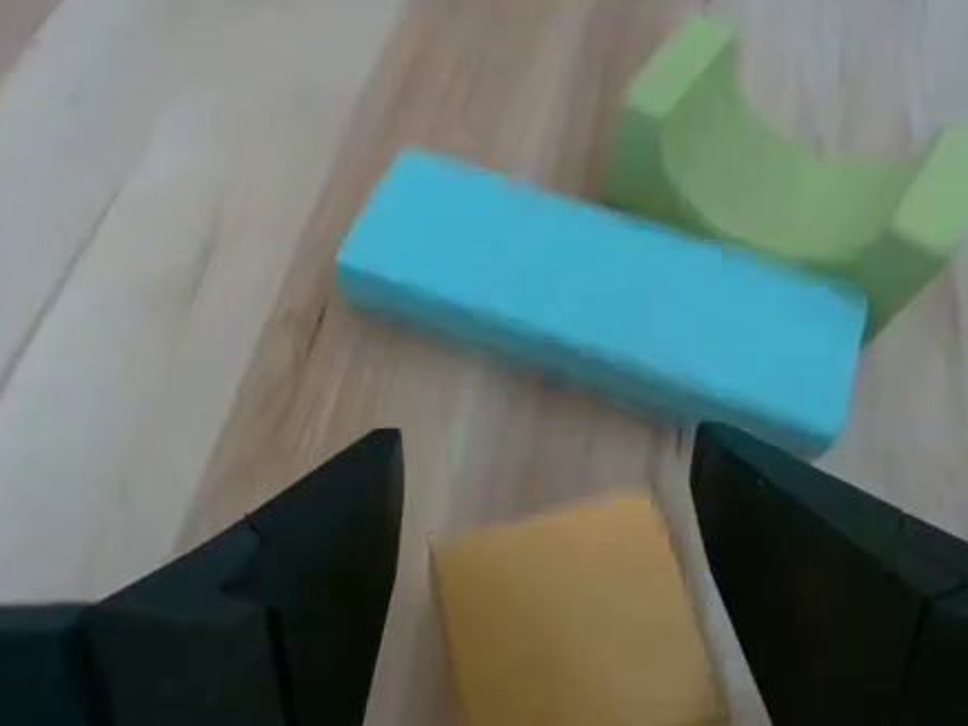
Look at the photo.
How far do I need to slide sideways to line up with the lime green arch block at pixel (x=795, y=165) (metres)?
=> Probably 0.05m to the right.
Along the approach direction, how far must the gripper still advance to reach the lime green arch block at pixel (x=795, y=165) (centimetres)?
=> 6cm ahead.
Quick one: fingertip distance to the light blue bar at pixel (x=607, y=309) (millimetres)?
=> Close to 27mm.
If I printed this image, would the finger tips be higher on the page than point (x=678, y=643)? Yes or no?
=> Yes.
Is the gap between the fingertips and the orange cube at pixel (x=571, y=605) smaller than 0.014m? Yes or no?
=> no
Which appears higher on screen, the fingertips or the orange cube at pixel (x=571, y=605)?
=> The fingertips are higher in the camera image.
